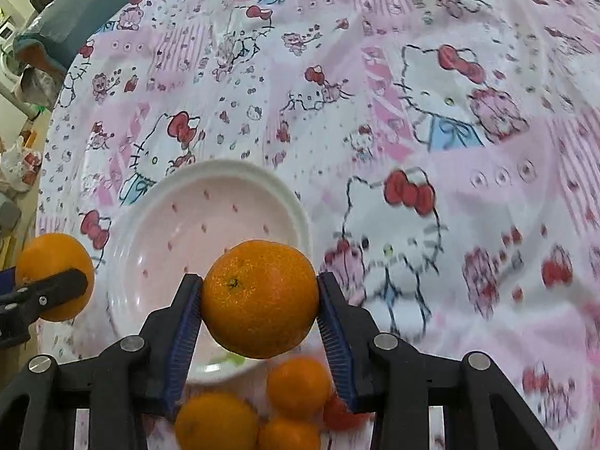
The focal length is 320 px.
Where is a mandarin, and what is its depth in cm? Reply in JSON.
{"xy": [260, 298], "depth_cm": 9.8}
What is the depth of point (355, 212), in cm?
24.4
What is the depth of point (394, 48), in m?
0.300
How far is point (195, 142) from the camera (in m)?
0.349
